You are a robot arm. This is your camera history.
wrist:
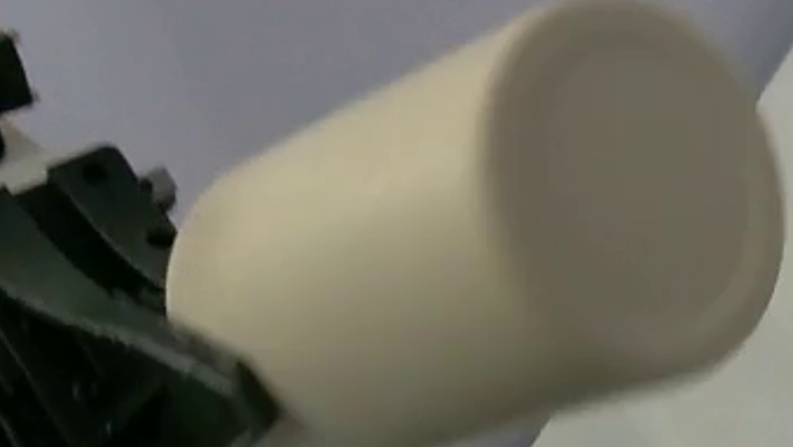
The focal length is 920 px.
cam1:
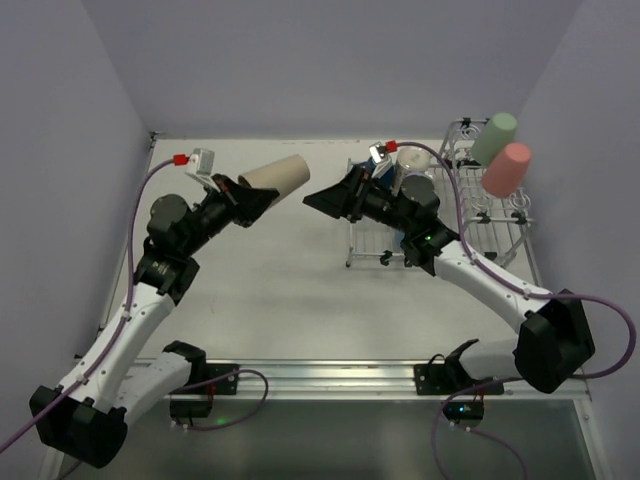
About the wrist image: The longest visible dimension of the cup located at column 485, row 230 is 107 mm.
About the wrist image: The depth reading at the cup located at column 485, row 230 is 138 mm.
